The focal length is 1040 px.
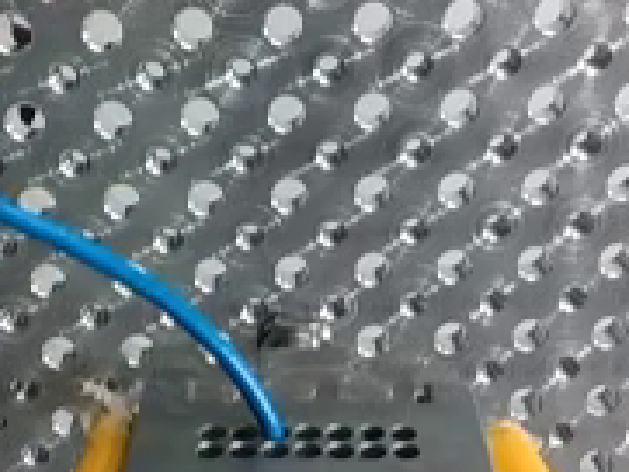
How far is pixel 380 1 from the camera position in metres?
0.236

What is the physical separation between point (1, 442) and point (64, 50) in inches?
4.17

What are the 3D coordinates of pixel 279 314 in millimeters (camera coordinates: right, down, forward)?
(-9, 20, 262)

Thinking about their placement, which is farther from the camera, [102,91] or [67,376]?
[67,376]

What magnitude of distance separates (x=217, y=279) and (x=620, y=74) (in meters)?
0.107

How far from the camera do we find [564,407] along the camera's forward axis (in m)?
0.275

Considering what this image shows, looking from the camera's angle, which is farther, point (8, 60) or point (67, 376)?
point (67, 376)

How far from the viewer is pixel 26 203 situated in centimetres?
24.9

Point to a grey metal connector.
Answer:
(311, 452)

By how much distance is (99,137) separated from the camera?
0.244m

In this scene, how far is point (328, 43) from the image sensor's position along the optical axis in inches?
9.41

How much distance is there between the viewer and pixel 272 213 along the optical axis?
253 mm

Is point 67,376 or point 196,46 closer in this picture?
point 196,46

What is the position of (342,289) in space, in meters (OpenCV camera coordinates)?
(0.007, 0.013, 0.261)

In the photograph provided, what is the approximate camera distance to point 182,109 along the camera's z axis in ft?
0.797

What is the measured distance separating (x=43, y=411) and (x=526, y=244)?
0.131 m

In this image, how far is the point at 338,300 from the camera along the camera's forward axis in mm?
262
